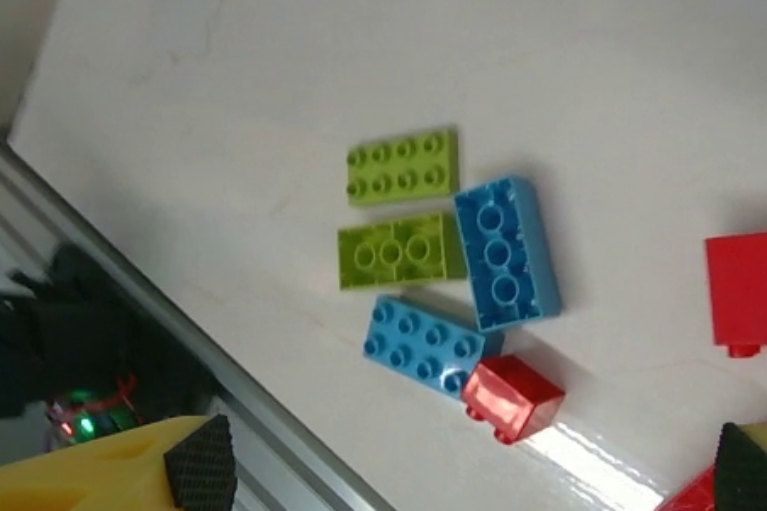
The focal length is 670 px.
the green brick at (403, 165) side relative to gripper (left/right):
left
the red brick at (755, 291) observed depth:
22.9 cm
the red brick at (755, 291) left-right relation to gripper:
right
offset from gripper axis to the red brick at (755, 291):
9.8 cm right, 5.5 cm down
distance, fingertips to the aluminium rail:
32.5 cm
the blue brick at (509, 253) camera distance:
29.0 cm
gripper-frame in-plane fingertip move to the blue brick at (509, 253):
1.6 cm right, 7.4 cm down
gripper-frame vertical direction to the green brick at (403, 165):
down
